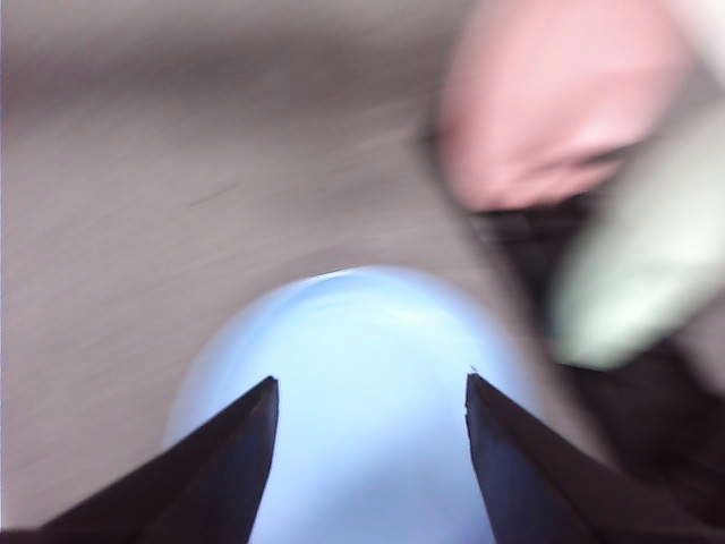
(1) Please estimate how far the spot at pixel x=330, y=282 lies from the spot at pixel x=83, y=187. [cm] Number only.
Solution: 15.2
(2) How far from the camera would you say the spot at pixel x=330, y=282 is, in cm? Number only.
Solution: 32.6
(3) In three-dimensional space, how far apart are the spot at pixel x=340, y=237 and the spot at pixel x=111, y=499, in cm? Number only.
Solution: 27.3
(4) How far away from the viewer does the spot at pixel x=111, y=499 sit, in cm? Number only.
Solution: 7.3
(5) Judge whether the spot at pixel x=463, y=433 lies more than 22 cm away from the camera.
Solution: Yes.
